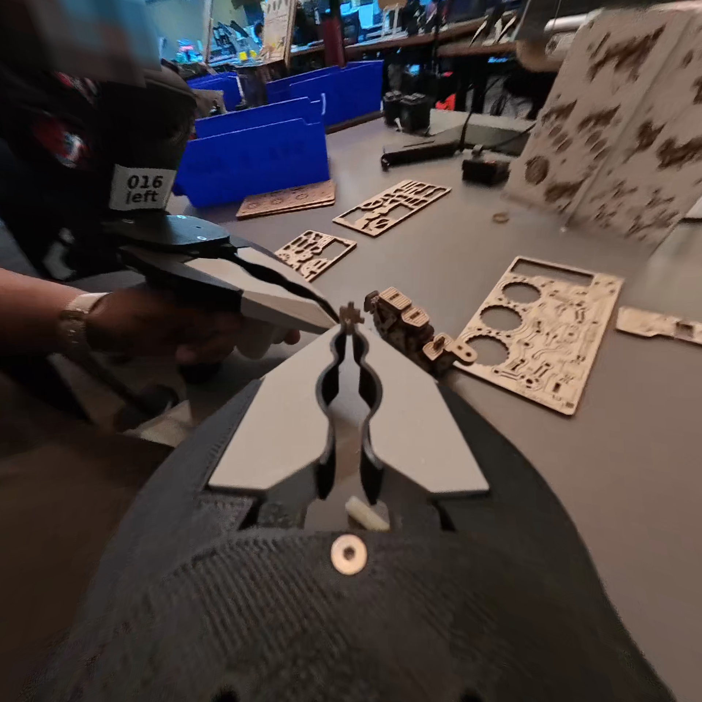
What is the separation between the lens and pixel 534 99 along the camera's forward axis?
1.724m

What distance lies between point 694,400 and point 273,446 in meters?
0.264

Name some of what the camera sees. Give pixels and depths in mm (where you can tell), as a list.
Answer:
- gear (350,316)
- partly built wooden model (406,327): 220 mm

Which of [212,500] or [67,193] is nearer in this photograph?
[212,500]

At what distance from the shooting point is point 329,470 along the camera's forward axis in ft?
0.244

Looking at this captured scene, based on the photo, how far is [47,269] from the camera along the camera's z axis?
0.965 m

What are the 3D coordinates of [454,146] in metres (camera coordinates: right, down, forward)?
(0.186, -0.369, 0.532)

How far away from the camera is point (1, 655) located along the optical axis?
116 mm

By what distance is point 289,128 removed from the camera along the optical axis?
469 mm

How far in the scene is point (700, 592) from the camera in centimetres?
13.2

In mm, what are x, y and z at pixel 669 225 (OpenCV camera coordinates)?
(293, -116, 271)

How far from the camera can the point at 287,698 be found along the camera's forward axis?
0.037 meters

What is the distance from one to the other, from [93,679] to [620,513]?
0.705 ft

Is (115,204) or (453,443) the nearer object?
(453,443)

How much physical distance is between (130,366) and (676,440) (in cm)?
168.7

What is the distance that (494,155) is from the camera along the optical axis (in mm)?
515

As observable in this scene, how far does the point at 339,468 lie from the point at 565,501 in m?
0.129
